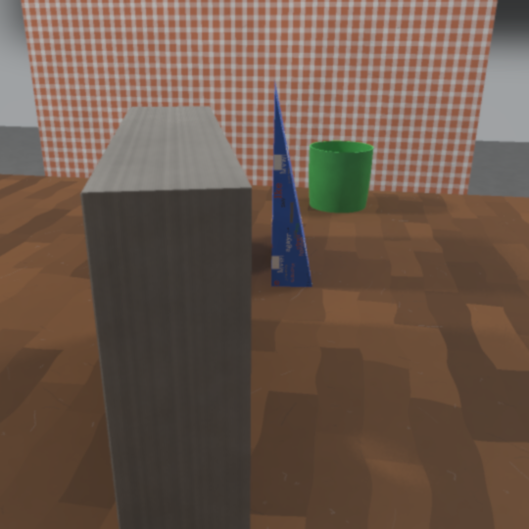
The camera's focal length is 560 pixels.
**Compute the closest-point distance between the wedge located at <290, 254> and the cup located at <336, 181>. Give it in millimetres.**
Approx. 68 mm

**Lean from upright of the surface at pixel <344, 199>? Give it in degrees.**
Approx. 5 deg

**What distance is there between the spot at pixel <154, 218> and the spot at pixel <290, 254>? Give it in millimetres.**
Approx. 216 mm

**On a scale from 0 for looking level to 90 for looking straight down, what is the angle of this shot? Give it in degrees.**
Approx. 22 deg

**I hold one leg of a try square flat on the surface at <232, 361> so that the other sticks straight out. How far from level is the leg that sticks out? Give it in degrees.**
Approx. 0 deg

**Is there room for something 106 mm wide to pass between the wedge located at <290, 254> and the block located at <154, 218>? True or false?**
False

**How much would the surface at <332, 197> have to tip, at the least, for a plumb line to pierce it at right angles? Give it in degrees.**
Approx. 85 deg

